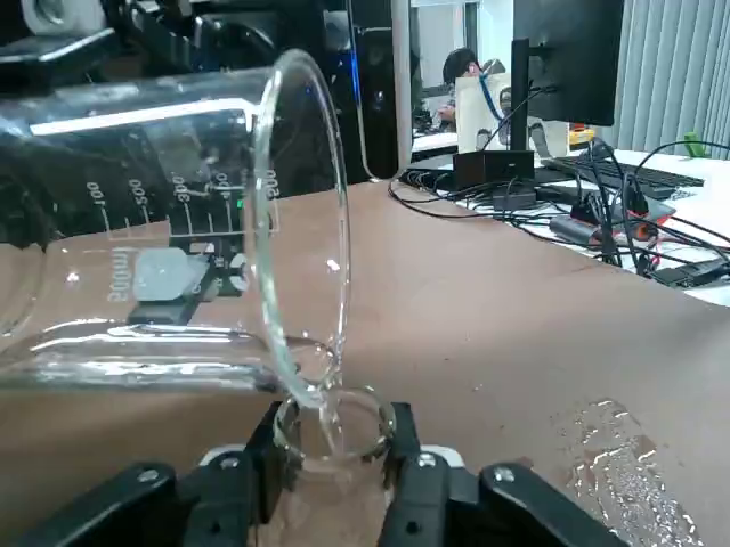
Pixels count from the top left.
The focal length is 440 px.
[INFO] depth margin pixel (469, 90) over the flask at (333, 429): 127 centimeters
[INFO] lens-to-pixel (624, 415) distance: 33 centimeters
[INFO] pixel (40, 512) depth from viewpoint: 31 centimeters
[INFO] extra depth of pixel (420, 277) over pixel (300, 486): 48 centimeters
